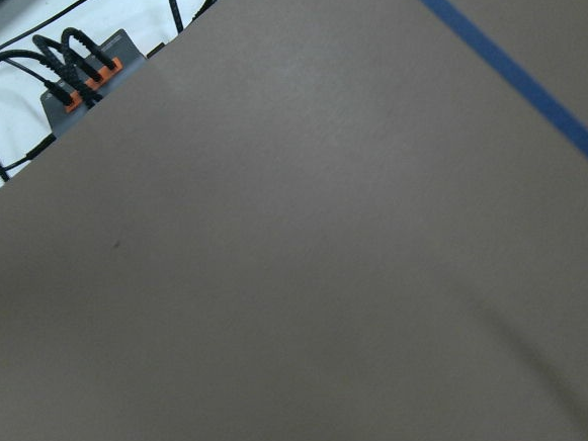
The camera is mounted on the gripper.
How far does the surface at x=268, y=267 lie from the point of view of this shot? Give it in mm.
242
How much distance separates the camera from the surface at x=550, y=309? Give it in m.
0.212
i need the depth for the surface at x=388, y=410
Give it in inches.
8.5
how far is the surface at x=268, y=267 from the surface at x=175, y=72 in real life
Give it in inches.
5.1
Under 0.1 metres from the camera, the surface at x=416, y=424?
No.
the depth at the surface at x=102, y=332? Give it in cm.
25.2
